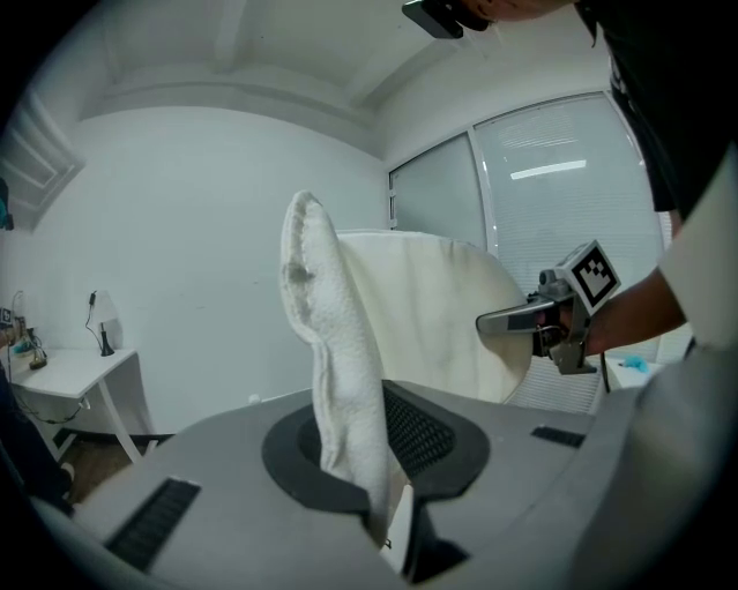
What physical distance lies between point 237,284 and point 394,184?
1.77 meters

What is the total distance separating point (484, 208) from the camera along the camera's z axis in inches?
41.25

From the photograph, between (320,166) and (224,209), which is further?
(320,166)

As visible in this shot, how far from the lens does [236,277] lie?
1.03 m

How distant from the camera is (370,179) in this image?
5.368 feet

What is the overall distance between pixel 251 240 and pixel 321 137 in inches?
46.74

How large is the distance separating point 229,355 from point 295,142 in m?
1.79

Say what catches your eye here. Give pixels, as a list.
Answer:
- fabric [329,348]

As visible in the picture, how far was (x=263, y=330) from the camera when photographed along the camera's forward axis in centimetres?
115.5

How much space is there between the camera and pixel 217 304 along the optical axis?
0.96 meters

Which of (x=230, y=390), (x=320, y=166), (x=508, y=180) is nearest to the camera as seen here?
(x=508, y=180)

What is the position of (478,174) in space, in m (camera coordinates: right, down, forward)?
(0.822, -0.902, 1.026)

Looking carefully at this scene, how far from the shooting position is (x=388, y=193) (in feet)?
5.83

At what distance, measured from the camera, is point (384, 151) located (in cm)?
174.0

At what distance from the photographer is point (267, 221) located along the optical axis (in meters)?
1.12

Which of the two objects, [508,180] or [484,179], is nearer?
[508,180]

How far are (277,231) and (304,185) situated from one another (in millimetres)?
466

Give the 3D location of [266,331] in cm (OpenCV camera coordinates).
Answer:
(-75.7, 27.3, 116.5)
